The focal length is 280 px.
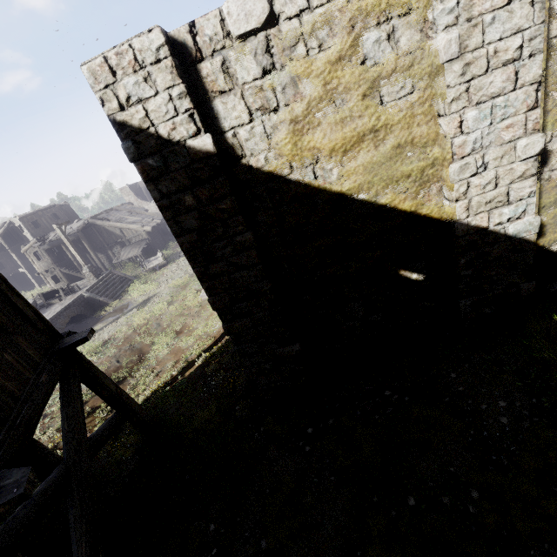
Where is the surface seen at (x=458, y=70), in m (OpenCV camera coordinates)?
(2.45, -2.85, 3.80)

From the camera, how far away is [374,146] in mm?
4496

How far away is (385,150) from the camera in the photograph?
4.52 meters

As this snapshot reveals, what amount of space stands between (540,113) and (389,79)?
223cm

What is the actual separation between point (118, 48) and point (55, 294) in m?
23.6

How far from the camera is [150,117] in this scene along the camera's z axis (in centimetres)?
415

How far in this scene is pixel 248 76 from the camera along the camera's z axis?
4.13 metres

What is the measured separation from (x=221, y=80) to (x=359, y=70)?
2032 millimetres

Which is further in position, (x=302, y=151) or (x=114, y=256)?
(x=114, y=256)

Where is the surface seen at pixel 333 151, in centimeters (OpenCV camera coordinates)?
(90, -206, 454)

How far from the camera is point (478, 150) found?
4.25 m

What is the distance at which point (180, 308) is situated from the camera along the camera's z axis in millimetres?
15852

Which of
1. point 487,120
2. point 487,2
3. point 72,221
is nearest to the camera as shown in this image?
point 487,2

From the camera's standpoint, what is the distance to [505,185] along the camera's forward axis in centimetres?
449

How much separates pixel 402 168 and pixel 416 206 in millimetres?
734

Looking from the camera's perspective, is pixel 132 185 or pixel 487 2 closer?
pixel 487 2

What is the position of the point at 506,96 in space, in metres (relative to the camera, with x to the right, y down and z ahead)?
(3.22, -2.58, 3.94)

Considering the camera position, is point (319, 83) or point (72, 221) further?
point (72, 221)

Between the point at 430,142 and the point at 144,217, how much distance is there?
33.8 m

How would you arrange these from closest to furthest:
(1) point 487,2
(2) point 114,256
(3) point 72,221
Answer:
1. (1) point 487,2
2. (2) point 114,256
3. (3) point 72,221

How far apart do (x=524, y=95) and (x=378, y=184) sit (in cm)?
218

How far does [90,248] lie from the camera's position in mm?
28297

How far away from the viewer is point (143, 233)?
29.6 m
